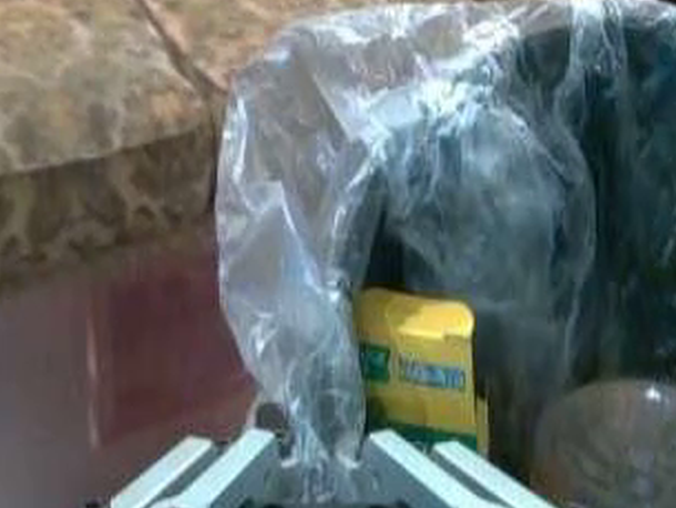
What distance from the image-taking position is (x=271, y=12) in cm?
147.1

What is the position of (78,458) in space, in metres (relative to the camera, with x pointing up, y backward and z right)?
(-0.142, -0.664, -0.243)

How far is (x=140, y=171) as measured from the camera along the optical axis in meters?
1.215

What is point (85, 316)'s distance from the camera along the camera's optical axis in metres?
0.787

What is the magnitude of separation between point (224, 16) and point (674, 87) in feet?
4.185

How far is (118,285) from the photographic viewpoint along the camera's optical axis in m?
0.830

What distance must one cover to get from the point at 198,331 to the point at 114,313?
98 mm

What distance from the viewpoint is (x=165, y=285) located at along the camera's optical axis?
0.846 metres

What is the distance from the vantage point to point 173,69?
1309 millimetres

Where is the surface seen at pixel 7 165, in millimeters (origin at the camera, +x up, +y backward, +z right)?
(105, -1098, -526)

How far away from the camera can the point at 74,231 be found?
3.887 feet

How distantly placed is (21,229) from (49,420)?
1.730 ft

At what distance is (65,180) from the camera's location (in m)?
1.145
